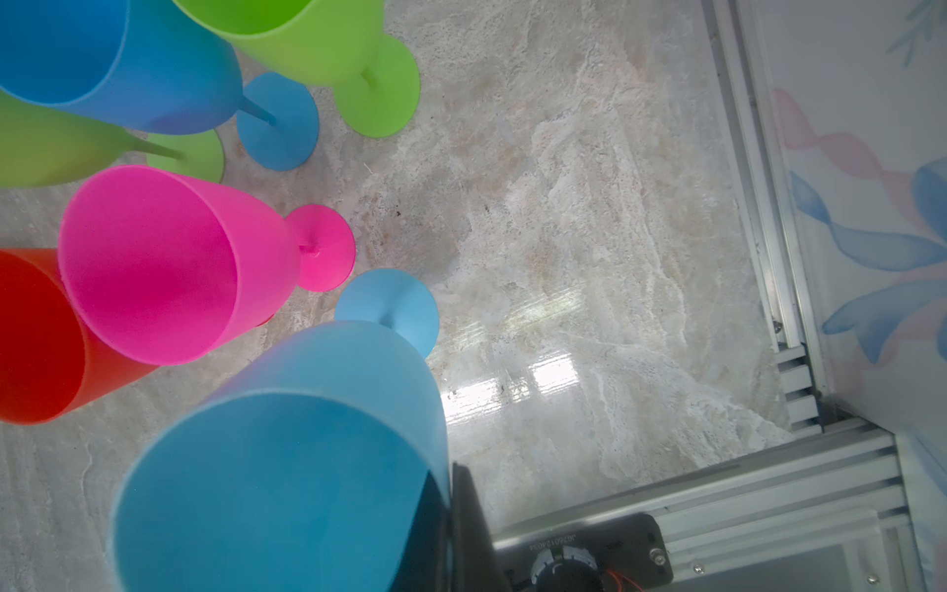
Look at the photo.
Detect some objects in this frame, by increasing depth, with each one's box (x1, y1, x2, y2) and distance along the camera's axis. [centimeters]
- pink plastic goblet: [59, 165, 355, 365], 18.8 cm
- green plastic goblet: [174, 0, 420, 138], 27.1 cm

